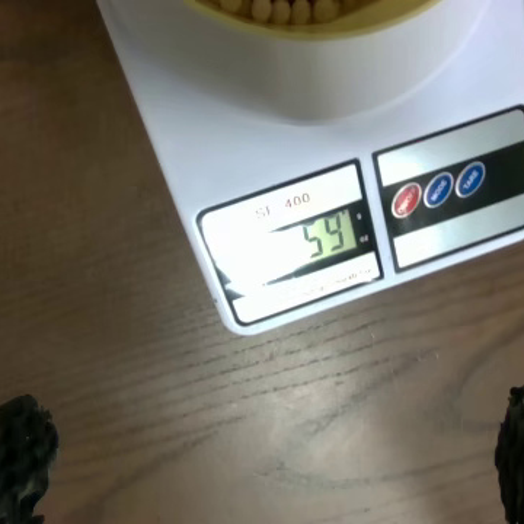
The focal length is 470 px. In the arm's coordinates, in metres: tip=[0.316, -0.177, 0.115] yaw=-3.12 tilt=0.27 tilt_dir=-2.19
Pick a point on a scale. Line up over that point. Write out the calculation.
Scale: at (332, 208)
Spot straight below the gripper: (236, 283)
Offset right in the image ~ 0.039 m
Offset up in the image ~ 0.031 m
Image right, in the arm's axes = (cos(yaw), sin(yaw)) = (cos(-3.12), sin(-3.12)) = (-1.000, -0.022)
Image up, in the arm's axes = (-sin(yaw), cos(yaw)) = (0.022, -1.000)
Move = offset right * image right + offset up * image up = 0.039 * (-1.000, -0.022) + 0.031 * (0.022, -1.000) = (-0.038, -0.032) m
Target = tip + move = (0.316, -0.177) + (-0.038, -0.032) = (0.278, -0.209) m
Distance to move = sqrt((-0.038)**2 + (-0.032)**2) = 0.050 m
Lined up to begin with (within 0.02 m)? 0.050 >= 0.02, so no
